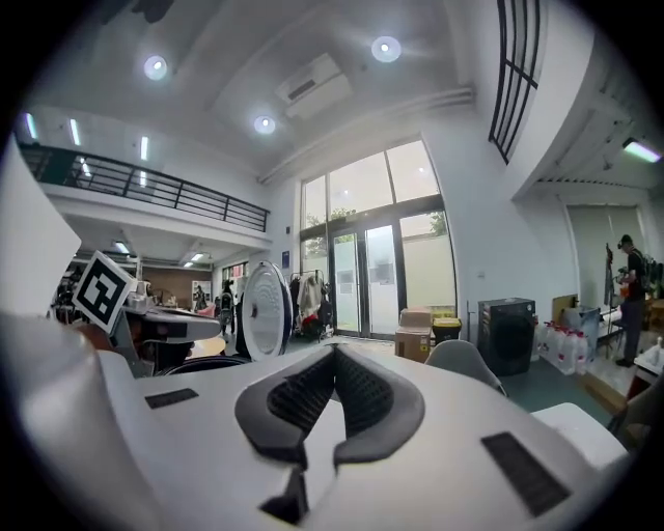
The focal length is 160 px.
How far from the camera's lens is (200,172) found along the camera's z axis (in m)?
3.474

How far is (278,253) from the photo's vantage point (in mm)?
5091

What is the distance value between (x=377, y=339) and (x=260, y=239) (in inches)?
184.84

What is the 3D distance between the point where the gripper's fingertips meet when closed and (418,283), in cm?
355.9

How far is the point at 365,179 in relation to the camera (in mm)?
4012

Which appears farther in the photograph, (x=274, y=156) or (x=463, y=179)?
(x=274, y=156)

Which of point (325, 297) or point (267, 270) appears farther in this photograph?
point (325, 297)

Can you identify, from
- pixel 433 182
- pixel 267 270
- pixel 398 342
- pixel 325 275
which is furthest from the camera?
pixel 325 275

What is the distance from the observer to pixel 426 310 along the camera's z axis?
2.731 metres

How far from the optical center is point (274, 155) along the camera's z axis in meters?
4.697

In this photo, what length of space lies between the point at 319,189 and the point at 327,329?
4.346 metres

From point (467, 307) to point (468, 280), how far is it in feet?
1.659

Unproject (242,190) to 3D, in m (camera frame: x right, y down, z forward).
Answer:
(-3.241, -2.759, 4.739)

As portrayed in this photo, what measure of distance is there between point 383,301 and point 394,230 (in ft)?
5.495

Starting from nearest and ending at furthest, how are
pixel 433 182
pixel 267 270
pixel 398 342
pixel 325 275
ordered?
pixel 267 270 → pixel 398 342 → pixel 433 182 → pixel 325 275

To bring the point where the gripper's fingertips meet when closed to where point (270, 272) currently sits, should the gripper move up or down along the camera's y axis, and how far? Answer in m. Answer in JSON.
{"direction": "up", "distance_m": 0.044}

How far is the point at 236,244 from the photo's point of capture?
177.34 inches

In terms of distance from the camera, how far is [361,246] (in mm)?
3962

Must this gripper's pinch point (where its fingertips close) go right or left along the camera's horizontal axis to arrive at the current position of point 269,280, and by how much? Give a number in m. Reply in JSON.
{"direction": "left", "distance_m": 0.176}

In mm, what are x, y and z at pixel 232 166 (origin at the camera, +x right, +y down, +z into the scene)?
(-3558, -3586, 4382)

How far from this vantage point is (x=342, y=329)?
4.076 m

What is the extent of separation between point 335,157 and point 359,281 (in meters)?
3.872

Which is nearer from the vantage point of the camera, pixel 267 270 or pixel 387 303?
pixel 267 270

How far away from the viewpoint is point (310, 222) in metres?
4.947

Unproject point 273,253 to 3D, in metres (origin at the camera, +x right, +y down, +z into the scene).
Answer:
(-2.126, -0.532, 5.247)

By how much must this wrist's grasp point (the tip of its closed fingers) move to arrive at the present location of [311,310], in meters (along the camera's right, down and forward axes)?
(-0.587, 1.024, 3.869)

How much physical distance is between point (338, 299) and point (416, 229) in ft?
8.565
